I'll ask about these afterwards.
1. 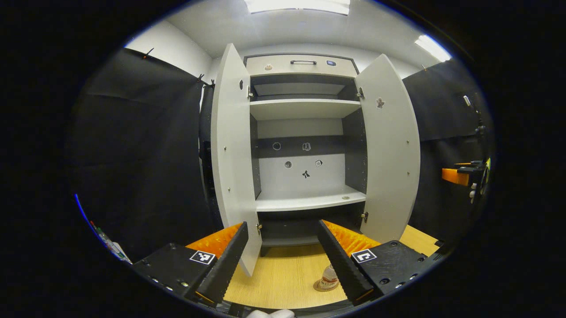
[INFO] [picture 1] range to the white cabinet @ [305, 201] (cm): 54.9
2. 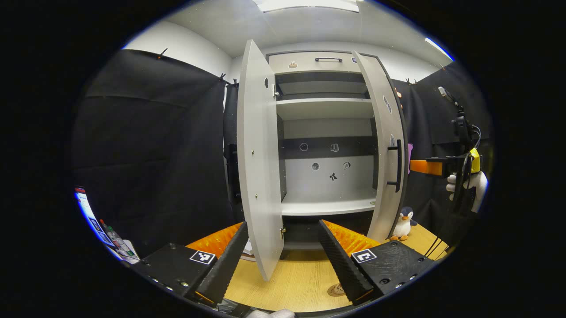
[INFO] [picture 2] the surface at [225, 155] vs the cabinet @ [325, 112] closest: cabinet @ [325, 112]
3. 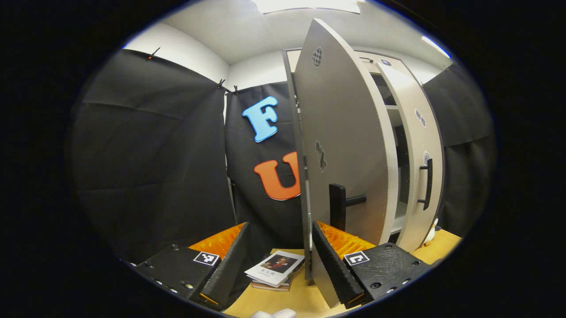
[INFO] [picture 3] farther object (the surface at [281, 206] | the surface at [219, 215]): surface at [281, 206]
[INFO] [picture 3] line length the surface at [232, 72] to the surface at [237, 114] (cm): 105.2
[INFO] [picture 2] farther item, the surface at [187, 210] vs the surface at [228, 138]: surface at [228, 138]
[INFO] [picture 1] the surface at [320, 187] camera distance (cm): 74.8
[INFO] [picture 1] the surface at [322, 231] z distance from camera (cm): 12.7
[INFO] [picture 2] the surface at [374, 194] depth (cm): 55.5
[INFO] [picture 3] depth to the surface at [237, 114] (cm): 98.8
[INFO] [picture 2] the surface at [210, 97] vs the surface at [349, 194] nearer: surface at [349, 194]
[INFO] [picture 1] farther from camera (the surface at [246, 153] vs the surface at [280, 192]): surface at [280, 192]
